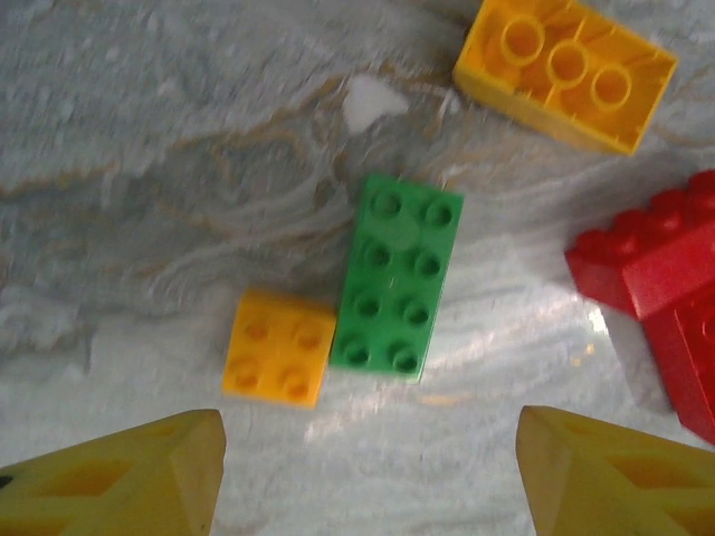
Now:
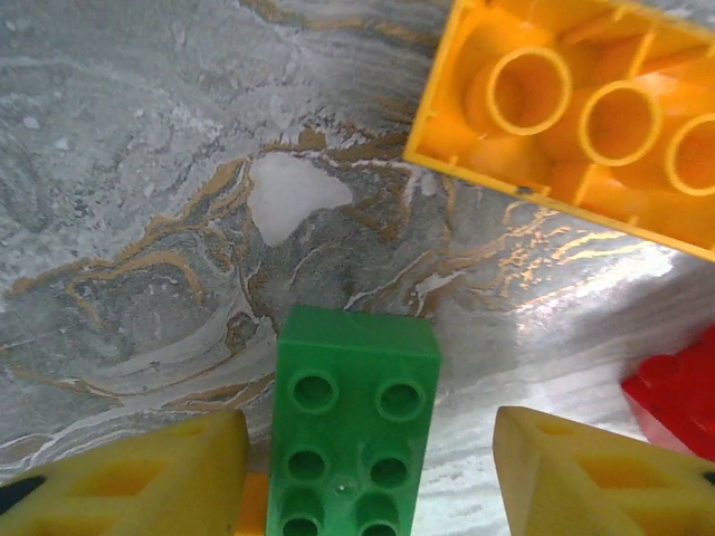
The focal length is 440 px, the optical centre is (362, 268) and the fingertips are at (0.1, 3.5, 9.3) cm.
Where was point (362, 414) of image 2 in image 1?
[415, 226]
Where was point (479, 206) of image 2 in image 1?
[483, 124]
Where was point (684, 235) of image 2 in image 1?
[601, 128]
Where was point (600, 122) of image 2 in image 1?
[558, 65]
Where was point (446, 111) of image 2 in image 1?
[477, 49]
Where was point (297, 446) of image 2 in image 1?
[377, 242]
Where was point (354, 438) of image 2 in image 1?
[409, 242]
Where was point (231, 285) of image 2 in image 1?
[323, 159]
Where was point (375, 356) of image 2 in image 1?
[427, 190]
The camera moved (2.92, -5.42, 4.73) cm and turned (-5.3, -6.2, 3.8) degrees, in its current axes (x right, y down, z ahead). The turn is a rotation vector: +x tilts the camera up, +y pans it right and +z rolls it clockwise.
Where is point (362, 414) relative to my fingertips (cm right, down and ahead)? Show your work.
Same point in image 1: (415, 226)
Lens distortion: small
With the camera's turn undone = (415, 226) rotated by (5.3, 6.2, -3.8) degrees = (461, 178)
Shift in y = 178 - 414 = -236 px
Pixels from centre = 178 - 268 = -90 px
Depth = (focal length × move down - pixels from centre × move ahead) / shift = (440 × (-5.42) - (-90) × 4.73) / (-236) = (-2384.8 - (-425.7)) / (-236) = -1959.1 / (-236) = 8.3 cm
Right of the camera = (x - centre x) × depth / focal length = (362 - 362) × 8.3 / 440 = 0.0 cm
Down from the camera = (y - centre y) × depth / focal length = (414 - 268) × 8.3 / 440 = 2.8 cm
From the fingertips = (right, down, depth) - fingertips = (0.0, 2.8, 8.3) - (0.1, 3.5, 9.3) = (-0.1, -0.7, -1.0) cm
Is that point where the fingertips would close? maybe
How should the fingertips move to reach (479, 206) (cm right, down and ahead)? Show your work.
Same point in image 1: (483, 124)
Lens distortion: small
With the camera's turn undone = (483, 124) rotated by (5.3, 6.2, -3.8) degrees = (530, 61)
Shift in y = 61 - 206 = -145 px
Pixels from centre = 61 - 268 = -207 px
Depth = (focal length × move down - pixels from centre × move ahead) / shift = (440 × (-5.42) - (-207) × 4.73) / (-145) = (-2384.8 - (-979.11)) / (-145) = -1405.69 / (-145) = 9.7 cm
Right of the camera = (x - centre x) × depth / focal length = (479 - 362) × 9.7 / 440 = 2.6 cm
Down from the camera = (y - centre y) × depth / focal length = (206 - 268) × 9.7 / 440 = -1.4 cm
From the fingertips = (right, down, depth) - fingertips = (2.6, -1.4, 9.7) - (0.1, 3.5, 9.3) = (2.5, -4.9, 0.4) cm
Is that point where the fingertips would close? no
